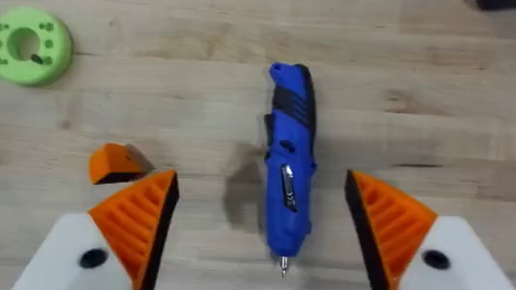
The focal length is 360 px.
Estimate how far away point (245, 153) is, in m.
0.410
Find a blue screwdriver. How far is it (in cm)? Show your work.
Position in the image: (291, 118)
Endpoints: (290, 65), (290, 257)
Apparent size = 257 − 65 = 192 px
True size ≈ 20.1 cm
Distance = focal length × true size / apparent size = 360 × 20.1 / 192 = 37.7 cm
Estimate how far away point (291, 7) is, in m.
0.412
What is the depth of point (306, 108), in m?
0.374
